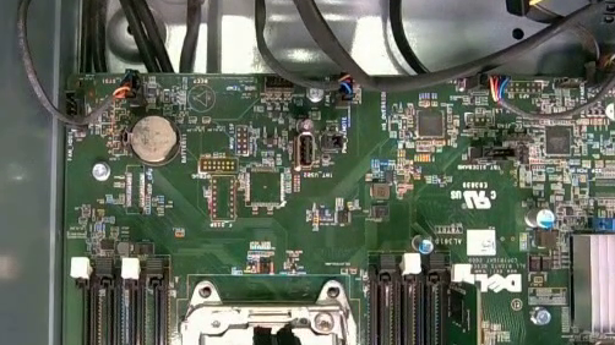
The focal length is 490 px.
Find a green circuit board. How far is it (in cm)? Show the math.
Position in the image: (286, 191)
Edges: (64, 252), (570, 264)
Apparent size = sqrt((570 - 64)^2 + (264 - 252)^2) = 506 px
True size ≈ 23.0 cm
Depth = focal length * true size / apparent size = 490 * 23.0 / 506 = 22.3 cm
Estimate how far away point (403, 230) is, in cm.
22.0
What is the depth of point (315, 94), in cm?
22.0
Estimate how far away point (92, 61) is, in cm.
23.4
